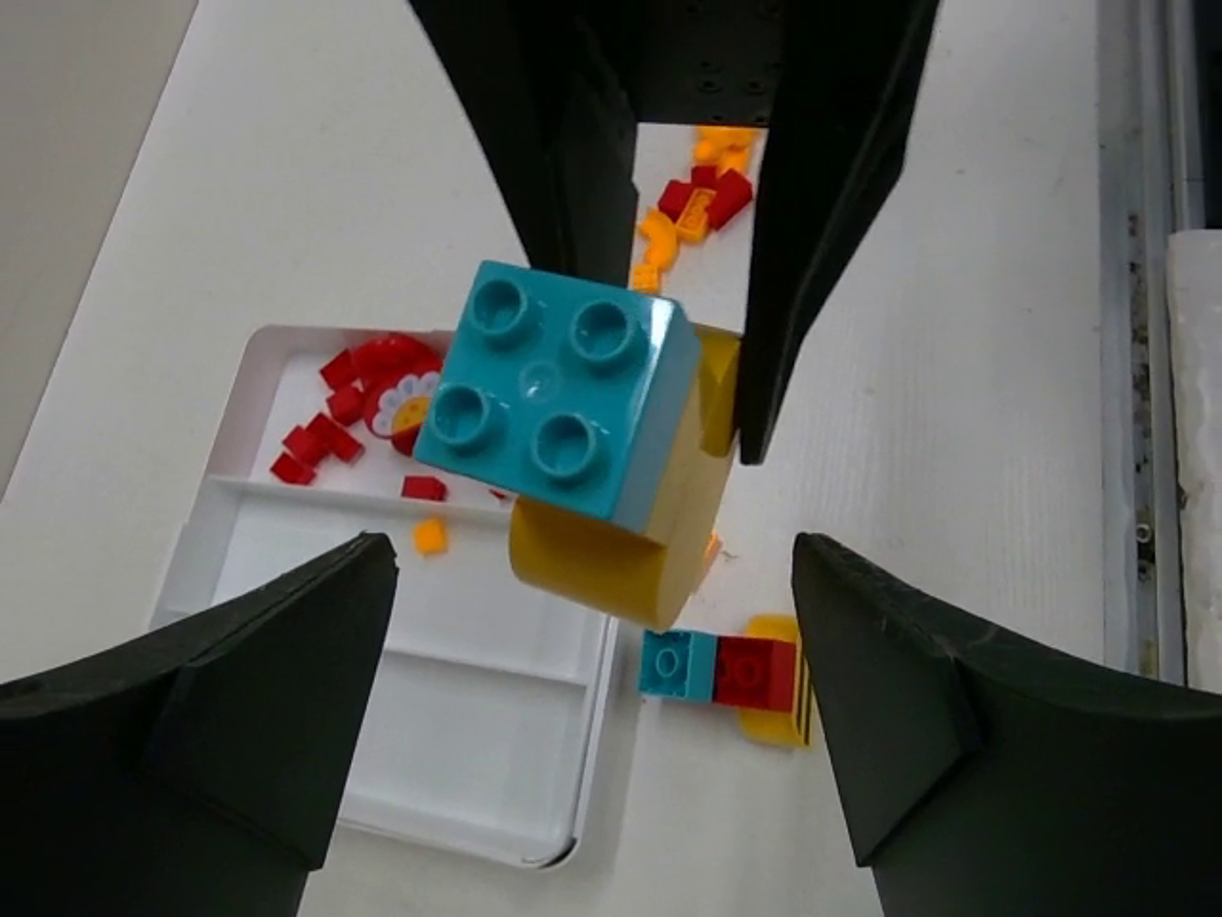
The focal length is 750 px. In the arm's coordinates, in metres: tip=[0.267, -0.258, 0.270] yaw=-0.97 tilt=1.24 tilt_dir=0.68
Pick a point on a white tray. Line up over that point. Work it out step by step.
White tray: pixel (478, 746)
Spot straight below the gripper: (587, 550)
Offset right in the picture ≈ -0.130 m
Offset up in the picture ≈ -0.041 m
Picture right, in the arm's axes = (cos(yaw), sin(yaw)) = (cos(-0.97), sin(-0.97)) = (0.565, -0.825)
Picture up, in the arm's axes = (-sin(yaw), cos(yaw)) = (0.825, 0.565)
Move = offset right × picture right + offset up × picture up = -0.130 × (0.565, -0.825) + (-0.041) × (0.825, 0.565) = (-0.107, 0.084) m
New position = tip + move = (0.267, -0.258) + (-0.107, 0.084) = (0.160, -0.174) m
Length of the move = √((-0.107)² + 0.084²) = 0.136 m
Already lined up (within 0.02 m)? 0.136 ≥ 0.02, so no
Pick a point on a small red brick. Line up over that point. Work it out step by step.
Small red brick: pixel (417, 486)
Spot straight below the gripper: (587, 550)
Offset right in the picture ≈ -0.168 m
Offset up in the picture ≈ 0.101 m
Picture right, in the arm's axes = (cos(yaw), sin(yaw)) = (cos(-0.97), sin(-0.97)) = (0.565, -0.825)
Picture up, in the arm's axes = (-sin(yaw), cos(yaw)) = (0.825, 0.565)
Move = offset right × picture right + offset up × picture up = -0.168 × (0.565, -0.825) + 0.101 × (0.825, 0.565) = (-0.012, 0.196) m
New position = tip + move = (0.267, -0.258) + (-0.012, 0.196) = (0.255, -0.062) m
Length of the move = √((-0.012)² + 0.196²) = 0.196 m
Already lined up (within 0.02 m)? 0.196 ≥ 0.02, so no
